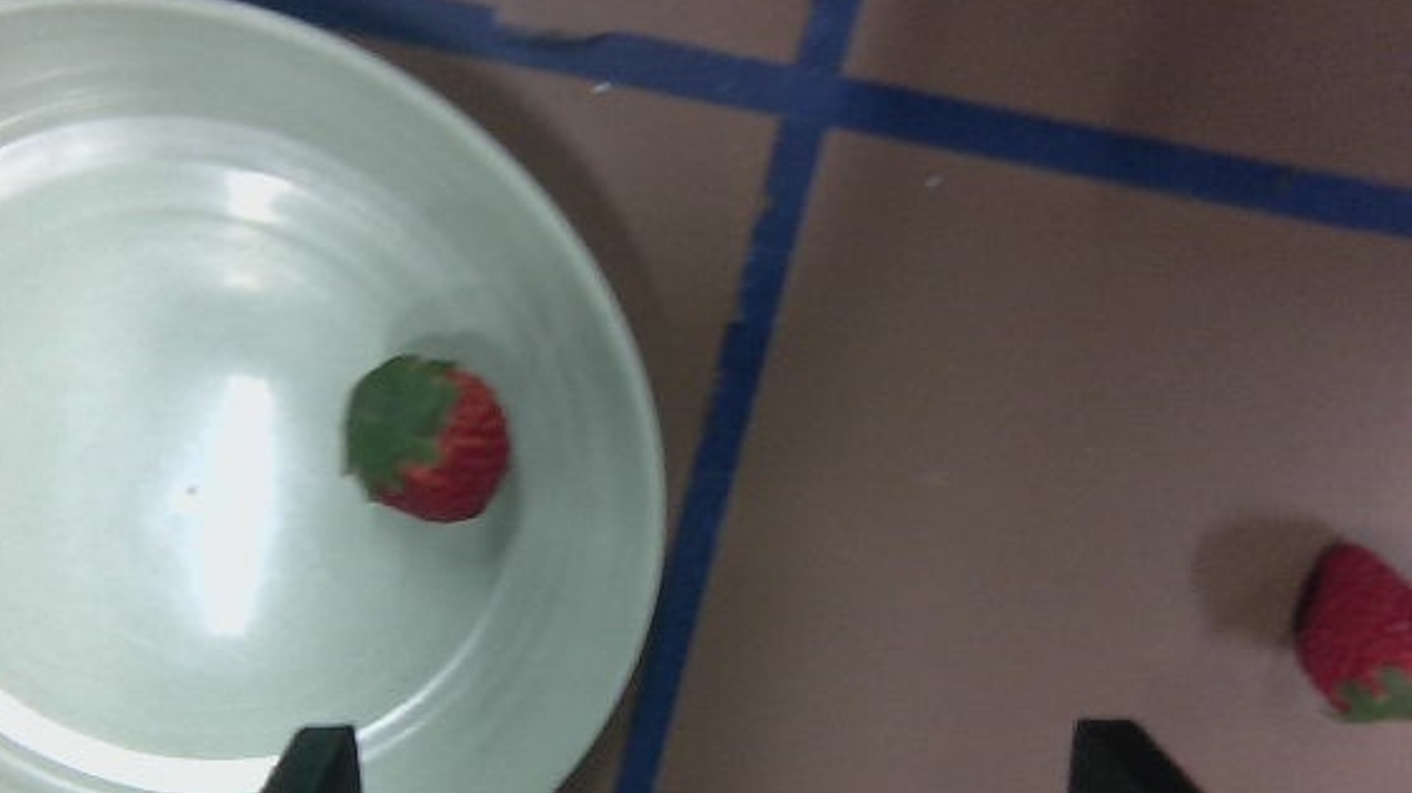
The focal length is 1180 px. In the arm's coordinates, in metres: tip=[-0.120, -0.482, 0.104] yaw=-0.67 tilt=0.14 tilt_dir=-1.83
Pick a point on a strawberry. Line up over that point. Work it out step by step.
Strawberry: at (424, 424)
Where the gripper would land: (669, 524)
Error right in the image ≈ -0.046 m
Error up in the image ≈ 0.026 m
Image right, in the arm's axes = (cos(yaw), sin(yaw)) = (cos(-0.67), sin(-0.67)) = (0.784, -0.621)
Image up, in the arm's axes = (-sin(yaw), cos(yaw)) = (0.621, 0.784)
Move = error right × image right + error up × image up = -0.046 × (0.784, -0.621) + 0.026 × (0.621, 0.784) = (-0.020, 0.049) m
New position = tip + move = (-0.120, -0.482) + (-0.020, 0.049) = (-0.140, -0.433) m
Length of the move = √((-0.020)² + 0.049²) = 0.053 m
Lined up to begin with (within 0.02 m)? 0.053 ≥ 0.02, so no
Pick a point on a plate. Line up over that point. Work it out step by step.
Plate: at (122, 227)
Where the gripper would land: (669, 524)
Error right in the image ≈ -0.105 m
Error up in the image ≈ 0.060 m
Image right, in the arm's axes = (cos(yaw), sin(yaw)) = (cos(-0.67), sin(-0.67)) = (0.784, -0.621)
Image up, in the arm's axes = (-sin(yaw), cos(yaw)) = (0.621, 0.784)
Move = error right × image right + error up × image up = -0.105 × (0.784, -0.621) + 0.060 × (0.621, 0.784) = (-0.045, 0.112) m
New position = tip + move = (-0.120, -0.482) + (-0.045, 0.112) = (-0.165, -0.370) m
Length of the move = √((-0.045)² + 0.112²) = 0.121 m
Lined up to begin with (within 0.02 m)? 0.121 ≥ 0.02, so no
